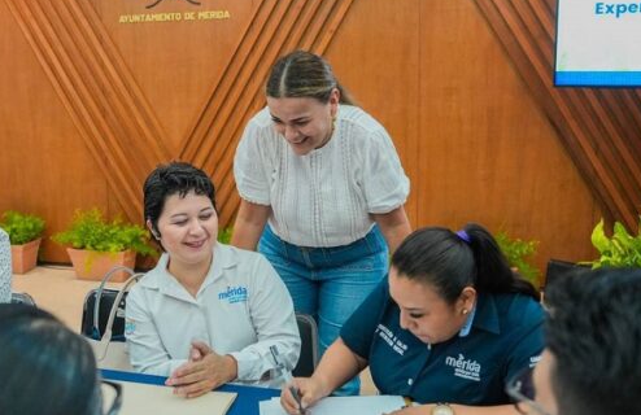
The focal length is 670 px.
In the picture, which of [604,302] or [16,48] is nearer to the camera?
[604,302]

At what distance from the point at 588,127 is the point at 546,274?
986mm

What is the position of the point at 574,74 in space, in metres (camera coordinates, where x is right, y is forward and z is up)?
(1.46, 4.02, 0.77)

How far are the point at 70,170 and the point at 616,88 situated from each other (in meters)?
3.89

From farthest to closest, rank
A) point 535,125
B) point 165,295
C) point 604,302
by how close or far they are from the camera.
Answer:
point 535,125 > point 165,295 > point 604,302

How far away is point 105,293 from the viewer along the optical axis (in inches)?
87.8

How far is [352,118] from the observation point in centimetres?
245

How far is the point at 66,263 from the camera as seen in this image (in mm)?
5316

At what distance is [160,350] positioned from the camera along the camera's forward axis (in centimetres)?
195

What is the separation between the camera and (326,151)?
8.07 feet

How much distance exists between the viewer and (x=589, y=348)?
760mm

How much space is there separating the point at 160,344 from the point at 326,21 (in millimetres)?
3156

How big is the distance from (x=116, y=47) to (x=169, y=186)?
331 cm

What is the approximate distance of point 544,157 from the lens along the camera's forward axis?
4523 millimetres

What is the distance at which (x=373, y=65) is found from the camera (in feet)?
15.1

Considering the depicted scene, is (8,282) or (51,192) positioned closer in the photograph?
(8,282)

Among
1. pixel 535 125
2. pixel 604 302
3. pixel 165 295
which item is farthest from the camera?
pixel 535 125

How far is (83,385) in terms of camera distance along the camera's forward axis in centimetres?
64

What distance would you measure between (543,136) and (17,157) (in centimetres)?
393

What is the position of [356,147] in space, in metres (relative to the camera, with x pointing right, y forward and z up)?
(0.13, 2.44, 0.22)

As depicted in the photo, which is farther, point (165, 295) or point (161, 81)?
point (161, 81)

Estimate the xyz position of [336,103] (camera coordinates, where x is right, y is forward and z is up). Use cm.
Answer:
(6, 238, 37)

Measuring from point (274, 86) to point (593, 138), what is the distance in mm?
2868
